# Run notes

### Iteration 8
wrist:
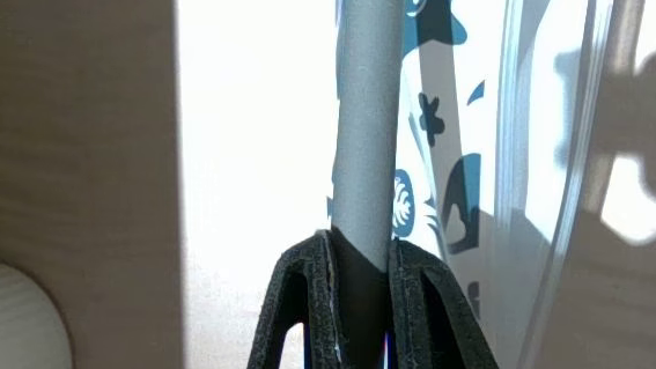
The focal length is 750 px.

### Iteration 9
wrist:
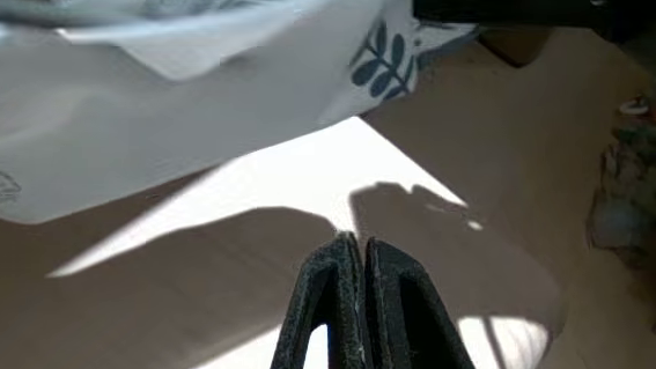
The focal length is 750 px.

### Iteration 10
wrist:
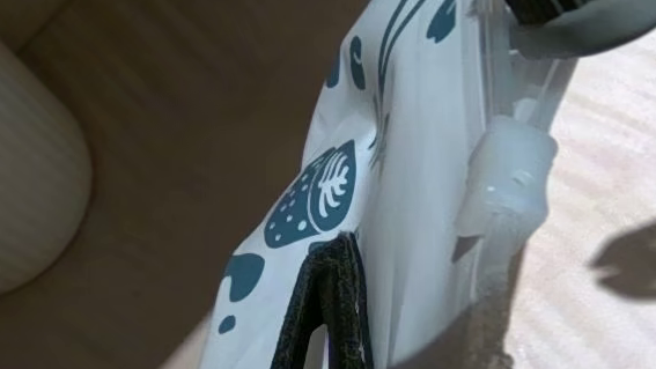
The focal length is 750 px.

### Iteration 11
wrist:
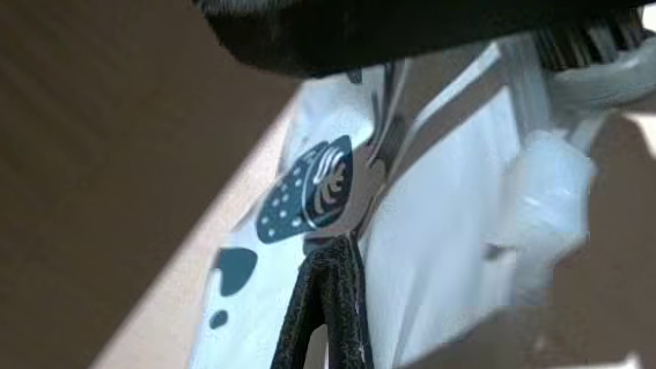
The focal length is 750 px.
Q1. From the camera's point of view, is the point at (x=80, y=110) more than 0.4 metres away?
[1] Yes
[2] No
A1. [2] No

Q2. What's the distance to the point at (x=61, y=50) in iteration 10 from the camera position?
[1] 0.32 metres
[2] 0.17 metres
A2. [1] 0.32 metres

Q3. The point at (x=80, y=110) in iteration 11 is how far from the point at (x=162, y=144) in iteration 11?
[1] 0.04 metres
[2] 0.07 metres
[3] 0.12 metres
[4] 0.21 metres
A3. [1] 0.04 metres

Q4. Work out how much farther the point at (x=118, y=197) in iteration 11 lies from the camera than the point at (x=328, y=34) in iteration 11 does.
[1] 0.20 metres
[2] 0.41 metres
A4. [1] 0.20 metres

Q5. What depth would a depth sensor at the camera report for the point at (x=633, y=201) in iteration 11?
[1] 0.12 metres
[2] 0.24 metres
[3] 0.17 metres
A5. [2] 0.24 metres

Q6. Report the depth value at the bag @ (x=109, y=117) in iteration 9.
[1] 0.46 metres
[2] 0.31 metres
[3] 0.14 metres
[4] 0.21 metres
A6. [4] 0.21 metres

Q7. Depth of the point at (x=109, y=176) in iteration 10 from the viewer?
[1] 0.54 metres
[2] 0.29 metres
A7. [2] 0.29 metres

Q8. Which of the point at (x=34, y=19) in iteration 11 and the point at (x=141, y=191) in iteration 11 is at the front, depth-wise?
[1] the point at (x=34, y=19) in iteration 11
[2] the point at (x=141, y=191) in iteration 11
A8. [2] the point at (x=141, y=191) in iteration 11

